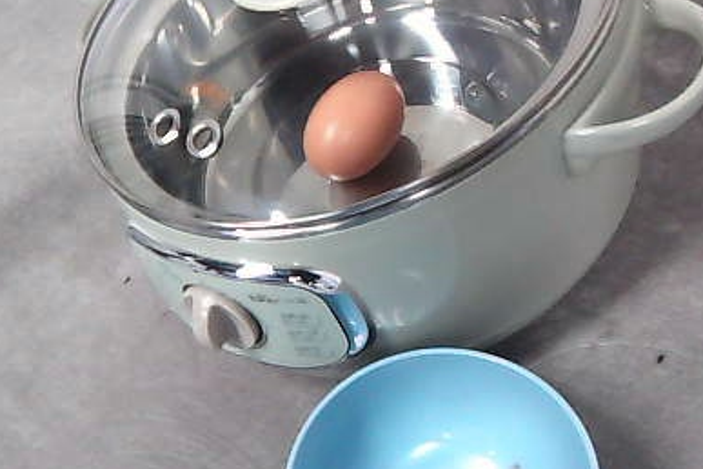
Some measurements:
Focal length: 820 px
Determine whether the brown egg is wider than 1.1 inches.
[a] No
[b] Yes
b
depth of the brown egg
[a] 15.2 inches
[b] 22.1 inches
a
